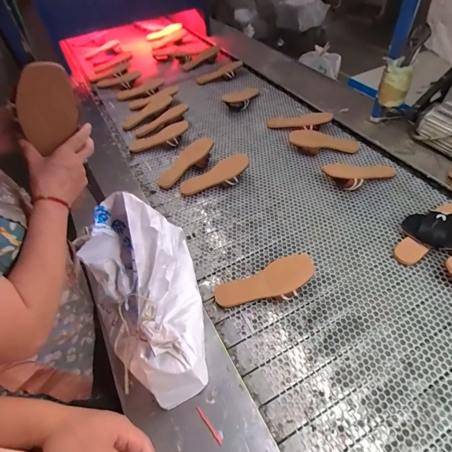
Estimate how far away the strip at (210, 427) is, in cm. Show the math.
Edges: (196, 406), (222, 444)
True span ≈ 8.8 cm
Apparent span = √((222 - 196)² + (444 - 406)²) = 46 px
Focal length ≈ 280 px
Depth = focal length · true span / apparent span = 280 · 8.8 / 46 = 53.6 cm
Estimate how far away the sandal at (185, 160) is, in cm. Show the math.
Edges: (158, 184), (212, 139)
True span ≈ 26.4 cm
Apparent span = √((212 - 158)² + (184 - 139)²) = 70 px
Depth = focal length · true span / apparent span = 280 · 26.4 / 70 = 105.6 cm
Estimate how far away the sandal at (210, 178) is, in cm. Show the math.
Edges: (182, 195), (248, 158)
True span ≈ 26.8 cm
Apparent span = √((248 - 182)² + (195 - 158)²) = 76 px
Depth = focal length · true span / apparent span = 280 · 26.8 / 76 = 98.7 cm
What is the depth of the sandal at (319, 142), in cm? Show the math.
Edges: (288, 135), (358, 150)
True span ≈ 27.2 cm
Apparent span = √((358 - 288)² + (150 - 135)²) = 72 px
Depth = focal length · true span / apparent span = 280 · 27.2 / 72 = 105.8 cm
